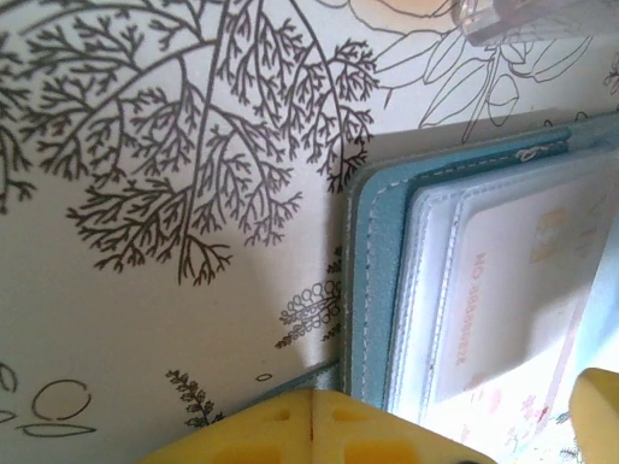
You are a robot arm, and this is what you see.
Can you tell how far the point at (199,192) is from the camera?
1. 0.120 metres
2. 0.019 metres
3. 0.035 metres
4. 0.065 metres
4

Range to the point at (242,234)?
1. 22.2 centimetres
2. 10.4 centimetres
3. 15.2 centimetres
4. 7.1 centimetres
4

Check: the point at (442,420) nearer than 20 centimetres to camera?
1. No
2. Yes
2

